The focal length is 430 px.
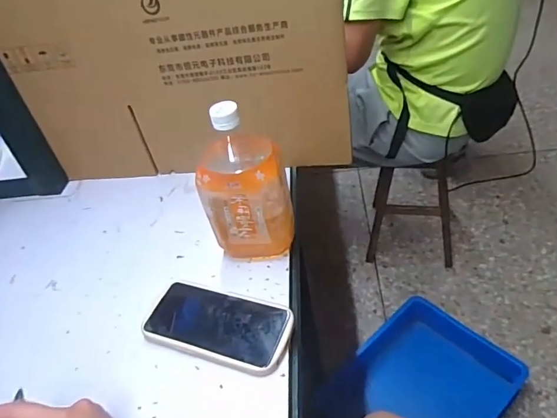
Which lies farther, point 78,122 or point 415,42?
point 415,42

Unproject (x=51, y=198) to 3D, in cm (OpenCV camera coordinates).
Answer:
(-37.4, -1.7, 70.6)

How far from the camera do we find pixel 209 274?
532 mm

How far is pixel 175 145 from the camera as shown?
2.212 feet

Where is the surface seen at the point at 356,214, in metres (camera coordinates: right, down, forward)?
(0.285, 0.020, 1.566)

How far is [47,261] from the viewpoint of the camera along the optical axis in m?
0.593

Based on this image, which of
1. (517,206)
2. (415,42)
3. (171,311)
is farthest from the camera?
(517,206)

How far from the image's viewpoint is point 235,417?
401 mm

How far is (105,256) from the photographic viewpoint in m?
0.588

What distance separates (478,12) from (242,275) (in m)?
0.683

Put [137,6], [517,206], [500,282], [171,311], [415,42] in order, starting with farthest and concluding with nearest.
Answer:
[517,206]
[500,282]
[415,42]
[137,6]
[171,311]

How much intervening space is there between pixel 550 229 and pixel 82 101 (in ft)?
4.583

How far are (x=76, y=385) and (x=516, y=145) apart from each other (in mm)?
1763

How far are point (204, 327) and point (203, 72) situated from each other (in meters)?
0.340

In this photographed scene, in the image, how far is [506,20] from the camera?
874 millimetres

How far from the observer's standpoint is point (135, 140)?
673 millimetres

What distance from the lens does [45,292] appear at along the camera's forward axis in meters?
0.543

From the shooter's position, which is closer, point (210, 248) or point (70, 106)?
point (210, 248)

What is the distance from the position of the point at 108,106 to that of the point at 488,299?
113.1cm

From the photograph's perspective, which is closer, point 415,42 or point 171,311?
point 171,311

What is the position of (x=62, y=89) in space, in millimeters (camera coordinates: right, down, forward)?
(-317, -176, 631)

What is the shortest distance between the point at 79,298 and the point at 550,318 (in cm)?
119.1

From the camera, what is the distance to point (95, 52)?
1.939 ft
